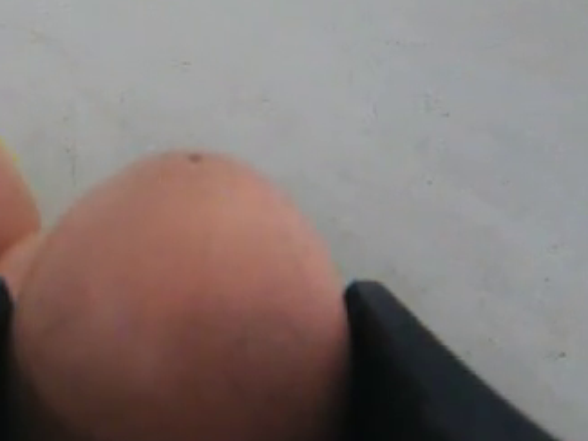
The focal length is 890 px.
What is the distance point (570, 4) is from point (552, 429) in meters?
0.188

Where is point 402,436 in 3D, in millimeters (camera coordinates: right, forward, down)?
(11, 97, 22)

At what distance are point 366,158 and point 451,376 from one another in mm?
193

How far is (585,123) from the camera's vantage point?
0.307 meters

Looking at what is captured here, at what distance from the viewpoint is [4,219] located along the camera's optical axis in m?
0.182

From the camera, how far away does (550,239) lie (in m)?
0.271

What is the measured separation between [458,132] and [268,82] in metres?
0.065

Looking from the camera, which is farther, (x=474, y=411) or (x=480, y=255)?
(x=480, y=255)

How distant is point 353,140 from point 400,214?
3.3 centimetres

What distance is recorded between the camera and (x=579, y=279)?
262 mm

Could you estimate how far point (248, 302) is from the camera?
100mm

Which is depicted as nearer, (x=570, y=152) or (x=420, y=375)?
(x=420, y=375)

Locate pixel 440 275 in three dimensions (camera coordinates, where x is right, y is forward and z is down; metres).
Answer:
(0.040, 0.258, 0.015)

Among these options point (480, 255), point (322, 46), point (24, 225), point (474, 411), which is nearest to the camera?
point (474, 411)

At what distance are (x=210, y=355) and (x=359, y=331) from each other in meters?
0.021

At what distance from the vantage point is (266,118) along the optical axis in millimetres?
295

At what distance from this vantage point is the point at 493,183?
284 millimetres

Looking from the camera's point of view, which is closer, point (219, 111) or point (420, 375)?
point (420, 375)

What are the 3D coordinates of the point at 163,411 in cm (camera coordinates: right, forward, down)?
(-1.4, 9.6, 2.0)

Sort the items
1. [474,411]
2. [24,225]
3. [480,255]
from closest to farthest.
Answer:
1. [474,411]
2. [24,225]
3. [480,255]

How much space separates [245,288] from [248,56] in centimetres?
22.7

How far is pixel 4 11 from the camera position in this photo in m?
0.324

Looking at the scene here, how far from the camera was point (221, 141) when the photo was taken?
0.936 feet
